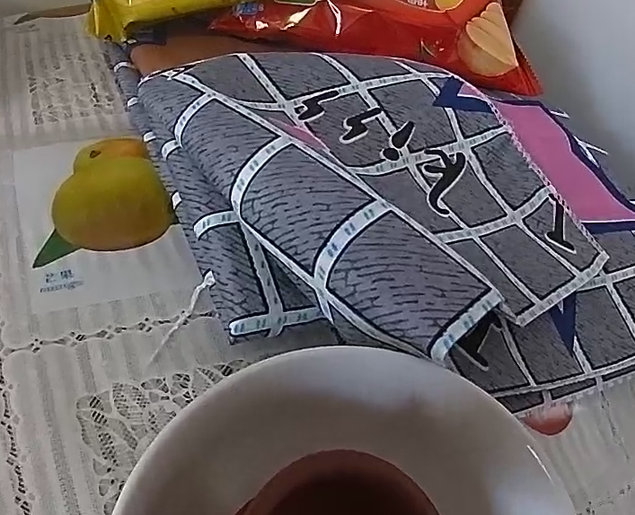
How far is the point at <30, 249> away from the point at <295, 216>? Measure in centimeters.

approx. 11.2 cm

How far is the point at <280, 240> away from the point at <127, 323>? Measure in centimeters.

approx. 6.7 cm

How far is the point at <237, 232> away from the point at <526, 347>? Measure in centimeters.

approx. 12.2 cm

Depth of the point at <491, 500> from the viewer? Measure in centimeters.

approx. 13.5 cm

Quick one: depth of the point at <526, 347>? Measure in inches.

approx. 8.4 in

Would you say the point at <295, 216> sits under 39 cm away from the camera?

yes

